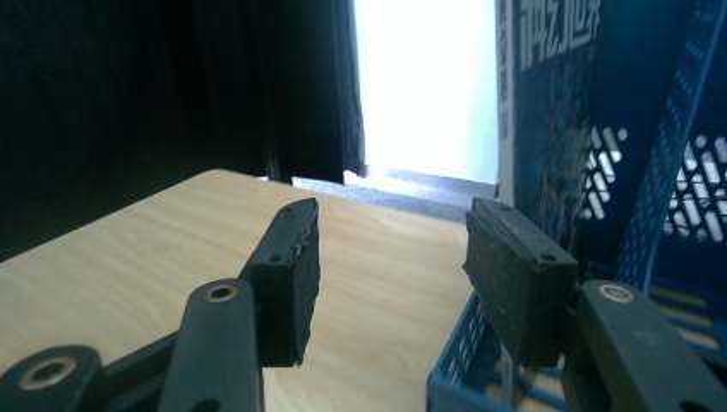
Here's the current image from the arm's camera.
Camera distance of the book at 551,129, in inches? 8.4
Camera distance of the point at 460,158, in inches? 70.7
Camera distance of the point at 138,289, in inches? 15.0
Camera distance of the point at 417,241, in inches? 16.7
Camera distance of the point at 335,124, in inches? 59.2
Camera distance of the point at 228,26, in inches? 55.4
